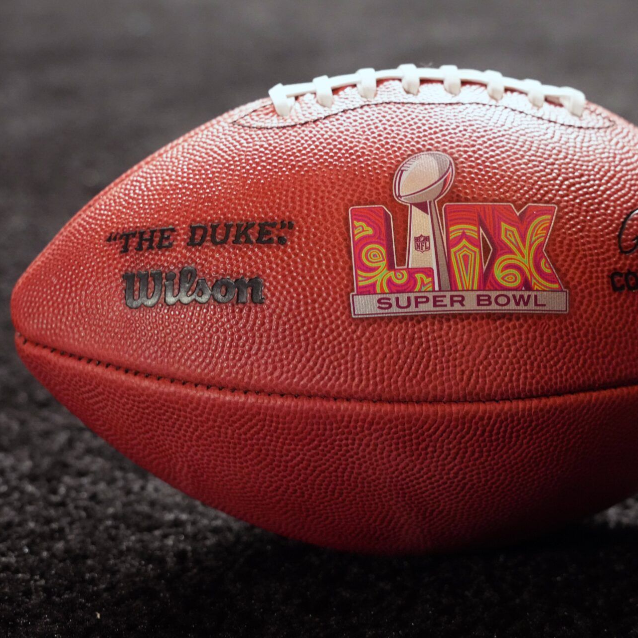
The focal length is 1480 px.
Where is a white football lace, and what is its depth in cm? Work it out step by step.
Position in the image: (415, 79)
Edges: (271, 87), (581, 93)
Span in pixels = sqrt((581 - 271)^2 + (93 - 87)^2) = 310 px
Real span: about 11.5 cm
Distance from the camera = focal length * real span / span in pixels = 1480 * 11.5 / 310 = 54.9 cm
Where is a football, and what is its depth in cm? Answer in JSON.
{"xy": [413, 312], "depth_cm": 49.5}
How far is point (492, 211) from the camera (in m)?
0.509
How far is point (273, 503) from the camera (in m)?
0.526
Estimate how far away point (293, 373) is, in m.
0.499
